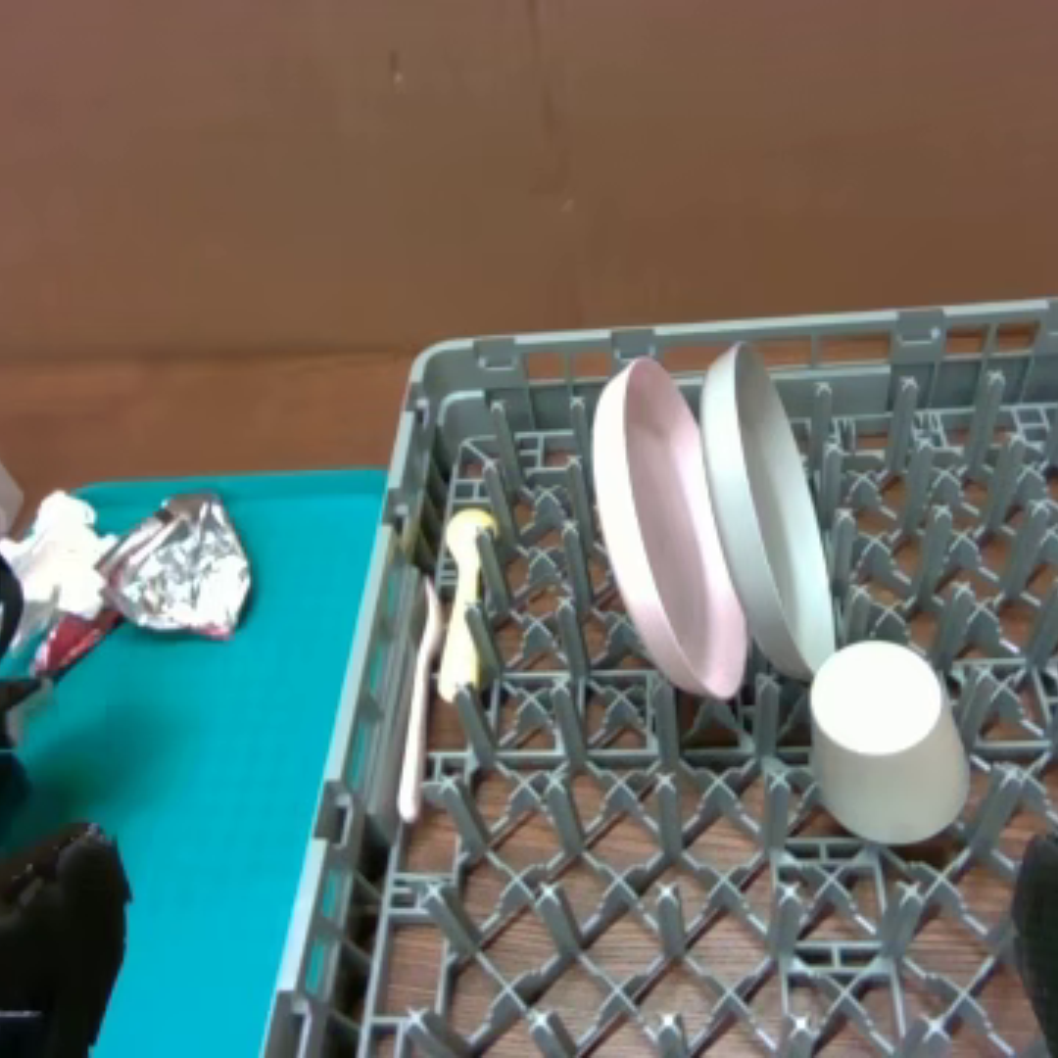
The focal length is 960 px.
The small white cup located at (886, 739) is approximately 2.6 inches in width.
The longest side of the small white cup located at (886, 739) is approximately 3.9 inches.
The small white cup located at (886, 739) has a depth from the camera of 16.3 inches.
